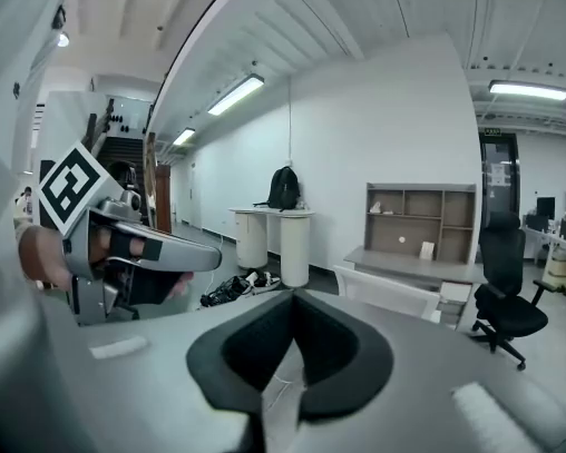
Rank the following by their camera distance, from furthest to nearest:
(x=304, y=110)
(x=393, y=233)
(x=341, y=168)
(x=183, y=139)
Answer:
(x=183, y=139) → (x=304, y=110) → (x=341, y=168) → (x=393, y=233)

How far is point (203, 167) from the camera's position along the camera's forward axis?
3.812m

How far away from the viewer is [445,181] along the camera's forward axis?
0.984 metres

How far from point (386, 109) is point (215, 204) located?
3.376m

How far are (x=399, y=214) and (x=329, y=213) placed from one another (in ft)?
2.343

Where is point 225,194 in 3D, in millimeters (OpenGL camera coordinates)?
(-1114, 608, -3138)

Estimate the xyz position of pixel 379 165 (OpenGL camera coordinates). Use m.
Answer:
(0.882, 0.549, -1.330)

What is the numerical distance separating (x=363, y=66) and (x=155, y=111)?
3277 mm

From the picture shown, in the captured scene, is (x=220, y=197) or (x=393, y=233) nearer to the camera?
(x=393, y=233)

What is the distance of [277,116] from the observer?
6.722 ft

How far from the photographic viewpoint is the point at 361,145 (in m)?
1.401

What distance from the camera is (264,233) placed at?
2.102 m

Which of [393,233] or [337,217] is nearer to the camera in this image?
[393,233]

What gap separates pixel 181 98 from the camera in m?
2.122

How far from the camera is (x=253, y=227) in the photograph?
197.5 centimetres

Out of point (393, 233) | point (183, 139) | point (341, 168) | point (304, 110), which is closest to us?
point (393, 233)

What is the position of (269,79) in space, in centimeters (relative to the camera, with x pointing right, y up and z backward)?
(-24.0, 213.3, -192.4)

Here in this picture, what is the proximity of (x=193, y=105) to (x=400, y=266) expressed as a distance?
12.349 feet

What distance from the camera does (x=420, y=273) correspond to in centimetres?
89.5

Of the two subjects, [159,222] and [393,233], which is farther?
[159,222]

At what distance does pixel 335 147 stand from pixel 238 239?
5.028 ft

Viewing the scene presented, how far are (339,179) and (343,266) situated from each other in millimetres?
923

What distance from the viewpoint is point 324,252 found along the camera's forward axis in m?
1.856
